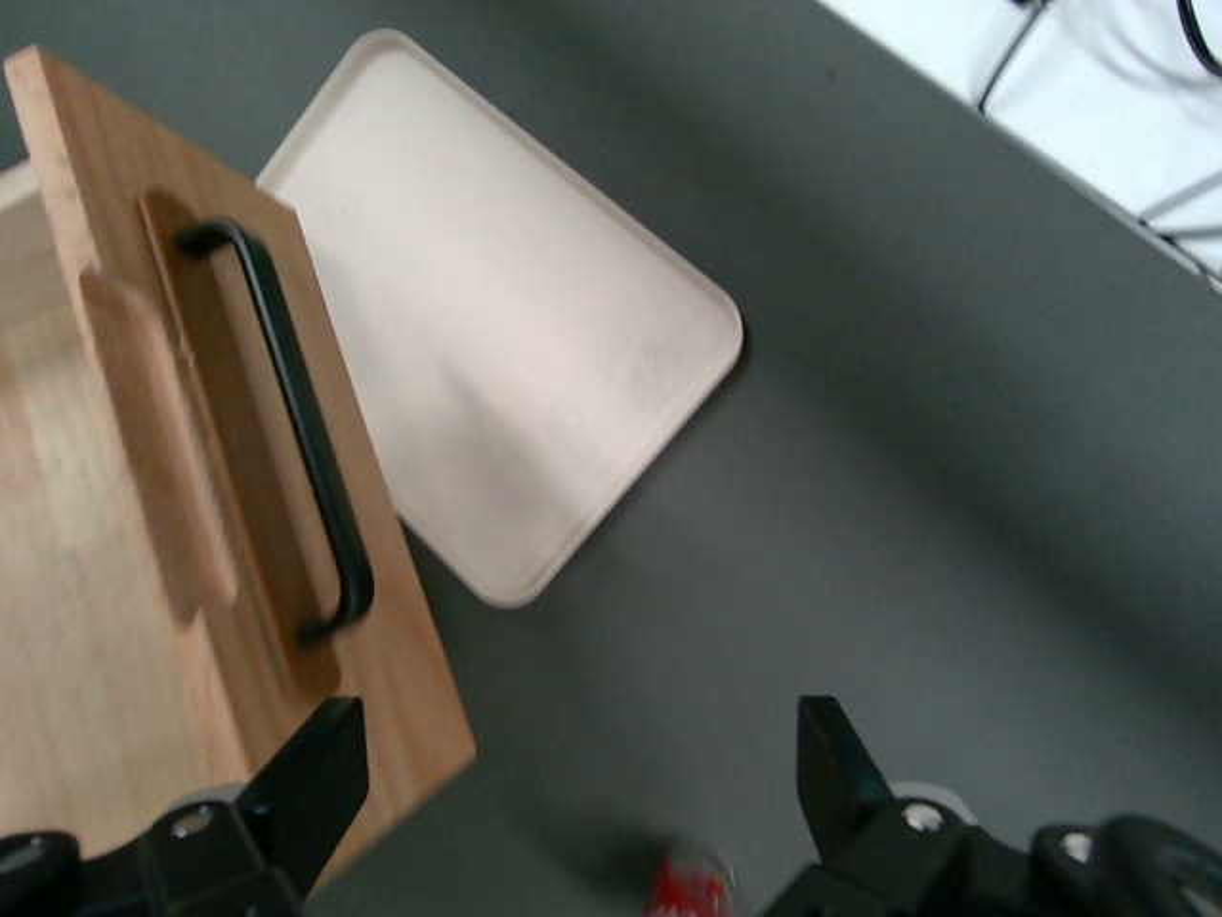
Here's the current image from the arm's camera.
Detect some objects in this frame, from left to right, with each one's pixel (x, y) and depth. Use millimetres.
wooden drawer: [165, 547]; 237 mm
beige rectangular tray: [518, 348]; 534 mm

